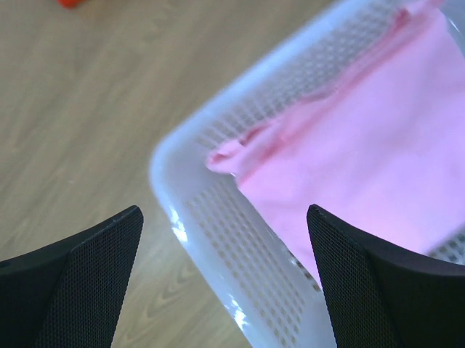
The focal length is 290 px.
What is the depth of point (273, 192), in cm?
28.2
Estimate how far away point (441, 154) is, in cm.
27.1
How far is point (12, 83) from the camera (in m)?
0.37
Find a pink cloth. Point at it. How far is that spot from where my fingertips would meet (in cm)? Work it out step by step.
Where the fingertips would meet: at (222, 213), depth ≈ 14.9 cm
Pink cloth: at (368, 148), depth ≈ 27.5 cm
Ahead = object depth − fingertip depth = 27.5 − 14.9 = 12.6 cm
Right of the fingertips ≈ 13.6 cm
Down from the fingertips ≈ -4.5 cm
Total distance = √(ahead² + right² + down²) = √(12.6² + 13.6² + (-4.5)²) = 19.1 cm
